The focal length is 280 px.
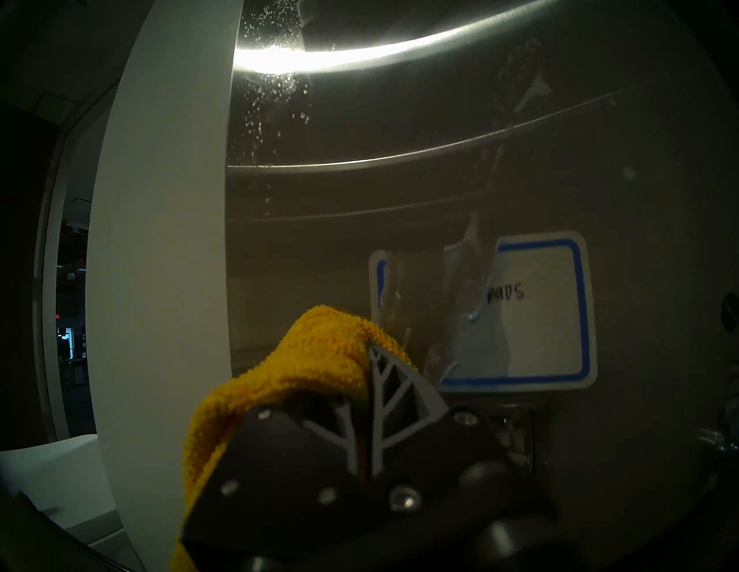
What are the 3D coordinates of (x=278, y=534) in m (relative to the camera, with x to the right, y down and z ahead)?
(-0.015, 0.044, 0.042)

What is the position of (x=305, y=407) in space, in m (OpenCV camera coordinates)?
(-0.017, 0.036, 0.079)

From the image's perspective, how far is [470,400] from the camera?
4.10 inches

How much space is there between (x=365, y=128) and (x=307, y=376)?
0.111 m

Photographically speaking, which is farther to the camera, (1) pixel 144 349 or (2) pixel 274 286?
(1) pixel 144 349

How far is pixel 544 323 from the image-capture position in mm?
98

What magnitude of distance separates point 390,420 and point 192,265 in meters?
0.211

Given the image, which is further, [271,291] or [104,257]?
[104,257]

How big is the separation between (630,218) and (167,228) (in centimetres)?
31.2

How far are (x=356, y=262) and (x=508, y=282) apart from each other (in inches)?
2.43

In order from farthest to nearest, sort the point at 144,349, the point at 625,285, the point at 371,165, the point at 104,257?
the point at 104,257 → the point at 144,349 → the point at 371,165 → the point at 625,285

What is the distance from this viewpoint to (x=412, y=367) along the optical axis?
0.109 meters

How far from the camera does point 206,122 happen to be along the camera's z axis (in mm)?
229

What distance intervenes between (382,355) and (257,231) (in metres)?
0.089

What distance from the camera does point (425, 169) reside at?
0.117 meters

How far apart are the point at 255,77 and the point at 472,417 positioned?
0.668ft

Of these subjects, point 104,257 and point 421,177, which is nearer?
point 421,177

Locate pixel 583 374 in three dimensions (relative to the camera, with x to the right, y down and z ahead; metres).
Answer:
(0.080, 0.033, 0.092)

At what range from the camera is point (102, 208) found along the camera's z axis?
0.285 meters

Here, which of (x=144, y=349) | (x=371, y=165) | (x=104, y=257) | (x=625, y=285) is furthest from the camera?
(x=104, y=257)

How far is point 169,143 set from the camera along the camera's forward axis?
9.70 inches

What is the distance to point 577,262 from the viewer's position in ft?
0.315

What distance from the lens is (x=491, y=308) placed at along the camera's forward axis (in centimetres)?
10.4
